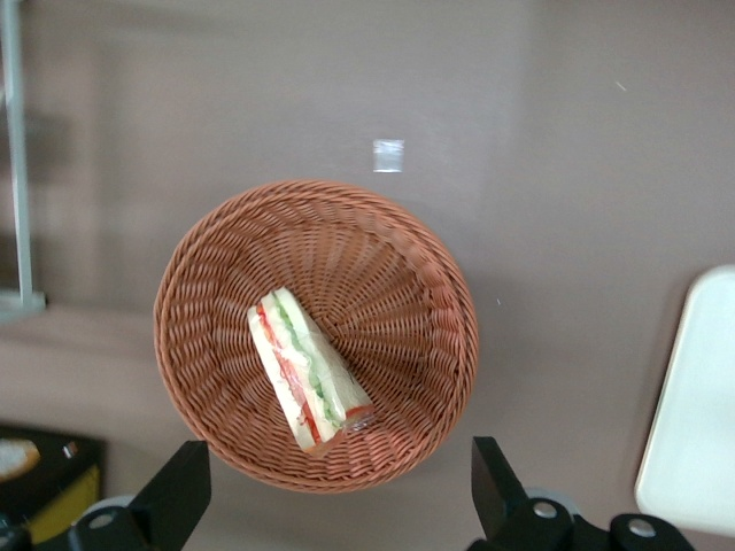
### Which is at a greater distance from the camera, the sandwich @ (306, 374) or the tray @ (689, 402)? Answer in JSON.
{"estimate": "tray"}

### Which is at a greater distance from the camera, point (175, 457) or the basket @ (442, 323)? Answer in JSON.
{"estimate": "basket @ (442, 323)"}

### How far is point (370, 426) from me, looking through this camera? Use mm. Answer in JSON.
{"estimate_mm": 459}

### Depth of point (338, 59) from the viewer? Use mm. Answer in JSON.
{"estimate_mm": 413}

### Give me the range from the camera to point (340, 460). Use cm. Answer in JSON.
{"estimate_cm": 44}

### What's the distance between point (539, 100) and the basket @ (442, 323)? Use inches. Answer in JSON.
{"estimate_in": 9}

